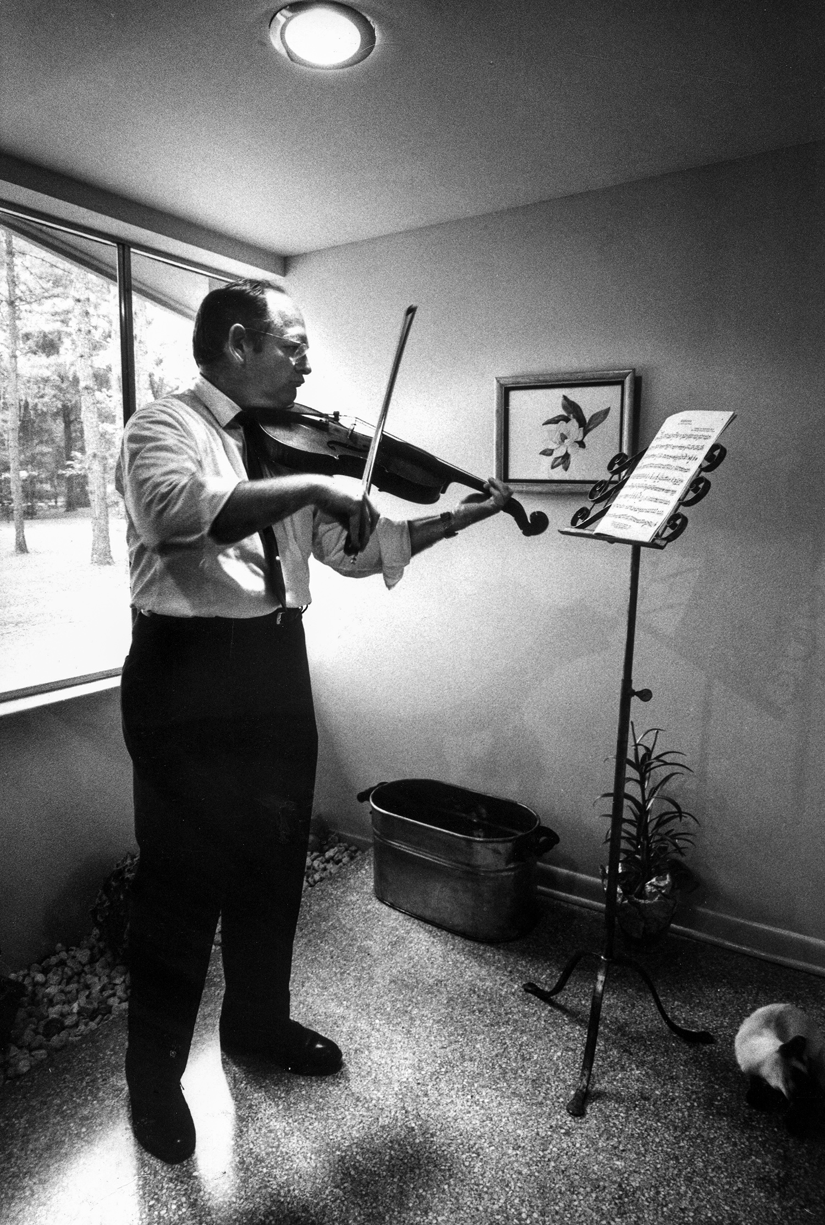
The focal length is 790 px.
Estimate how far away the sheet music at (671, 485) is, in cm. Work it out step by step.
Edges: (707, 410), (621, 539)
Real size: about 33.6 cm
Size in pixels = sqrt((707 - 621)^2 + (539 - 410)^2) = 155 px
Distance from the camera = focal length * real size / size in pixels = 790 * 33.6 / 155 = 171.3 cm
